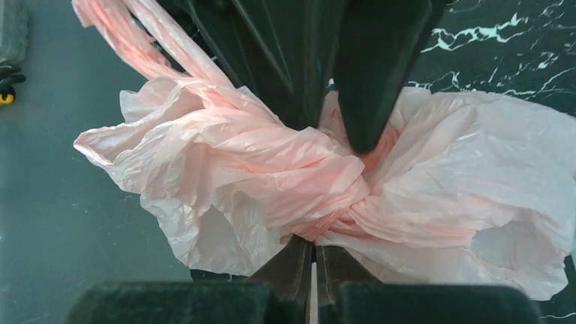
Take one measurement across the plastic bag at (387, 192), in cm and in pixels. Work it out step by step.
Physical size ≈ 15.3 cm
Edges: (125, 121), (571, 242)
Apparent size = sqrt((571 - 125)^2 + (242 - 121)^2) = 462 px
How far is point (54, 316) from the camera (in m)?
0.459
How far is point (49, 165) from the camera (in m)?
0.515
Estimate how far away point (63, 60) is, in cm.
54.6
